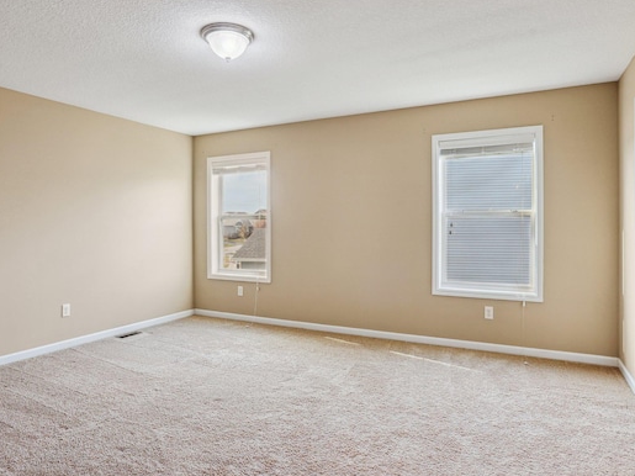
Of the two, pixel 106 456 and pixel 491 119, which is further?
pixel 491 119

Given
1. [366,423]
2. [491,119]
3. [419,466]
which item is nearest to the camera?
[419,466]

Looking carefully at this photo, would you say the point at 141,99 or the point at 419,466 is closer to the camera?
the point at 419,466

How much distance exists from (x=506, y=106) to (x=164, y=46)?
10.1 feet

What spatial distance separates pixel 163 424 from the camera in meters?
2.63

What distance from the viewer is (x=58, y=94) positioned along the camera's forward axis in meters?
4.01

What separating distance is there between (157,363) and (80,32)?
8.81 ft

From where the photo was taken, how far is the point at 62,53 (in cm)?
307

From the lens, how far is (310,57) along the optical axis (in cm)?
314

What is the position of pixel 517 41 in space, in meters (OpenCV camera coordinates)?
(1.36, -1.34, 2.88)

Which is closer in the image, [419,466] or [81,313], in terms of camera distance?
[419,466]

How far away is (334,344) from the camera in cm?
439

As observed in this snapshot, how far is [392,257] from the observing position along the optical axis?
14.9ft

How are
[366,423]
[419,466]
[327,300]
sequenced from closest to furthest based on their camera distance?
[419,466]
[366,423]
[327,300]

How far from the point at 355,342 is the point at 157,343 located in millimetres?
2108

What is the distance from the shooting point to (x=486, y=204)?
13.7ft

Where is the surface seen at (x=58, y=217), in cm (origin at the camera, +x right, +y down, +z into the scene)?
(-261, -20, 426)

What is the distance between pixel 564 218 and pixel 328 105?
2.50m

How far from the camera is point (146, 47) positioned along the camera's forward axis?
2975mm

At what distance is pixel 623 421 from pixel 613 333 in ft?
4.20

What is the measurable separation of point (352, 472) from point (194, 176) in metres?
4.69

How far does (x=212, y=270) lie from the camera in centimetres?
580

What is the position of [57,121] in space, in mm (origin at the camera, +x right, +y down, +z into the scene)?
(-2589, -1158, 4235)
